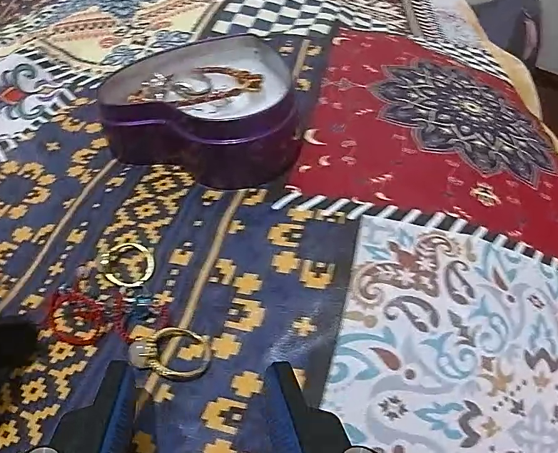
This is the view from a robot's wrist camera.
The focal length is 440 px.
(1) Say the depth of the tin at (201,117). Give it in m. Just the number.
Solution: 0.171
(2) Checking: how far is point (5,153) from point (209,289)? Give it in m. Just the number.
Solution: 0.146
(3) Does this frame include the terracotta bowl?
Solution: no
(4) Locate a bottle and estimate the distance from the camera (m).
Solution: not found
